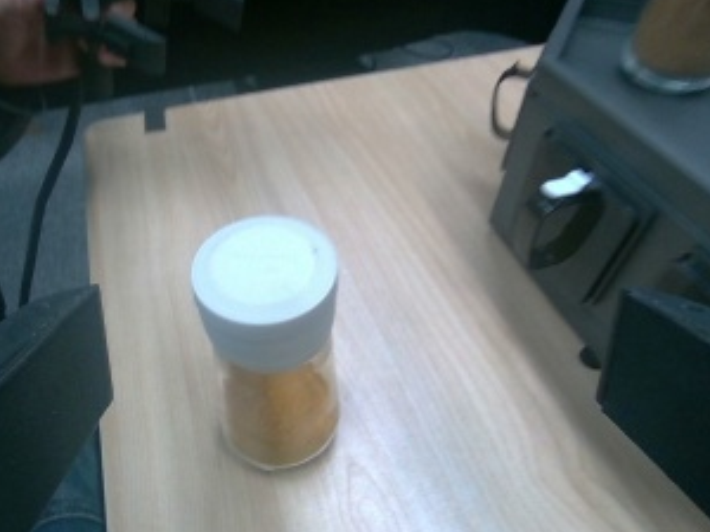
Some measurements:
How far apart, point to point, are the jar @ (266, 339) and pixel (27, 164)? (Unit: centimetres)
171.5
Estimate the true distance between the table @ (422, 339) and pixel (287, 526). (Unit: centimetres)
16.6
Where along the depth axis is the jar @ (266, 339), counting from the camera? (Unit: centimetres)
23.5
